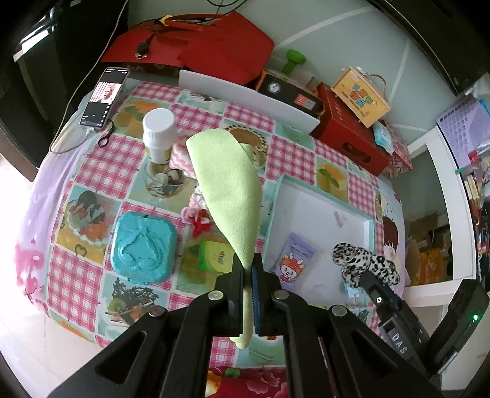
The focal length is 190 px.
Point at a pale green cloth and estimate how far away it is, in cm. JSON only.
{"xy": [228, 181], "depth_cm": 10.2}
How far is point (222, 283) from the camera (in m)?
0.088
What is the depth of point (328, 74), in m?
0.539
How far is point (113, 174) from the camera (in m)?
0.280
